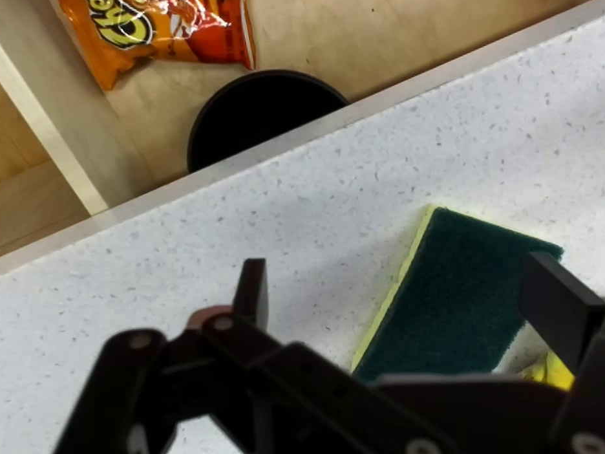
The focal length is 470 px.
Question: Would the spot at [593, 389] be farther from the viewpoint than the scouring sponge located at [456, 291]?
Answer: no

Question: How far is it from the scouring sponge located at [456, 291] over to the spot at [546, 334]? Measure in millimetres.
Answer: roughly 96 mm

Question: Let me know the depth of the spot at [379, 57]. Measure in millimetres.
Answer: 346 mm or so.

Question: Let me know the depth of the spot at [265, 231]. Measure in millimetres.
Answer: Roughly 233 mm from the viewpoint.

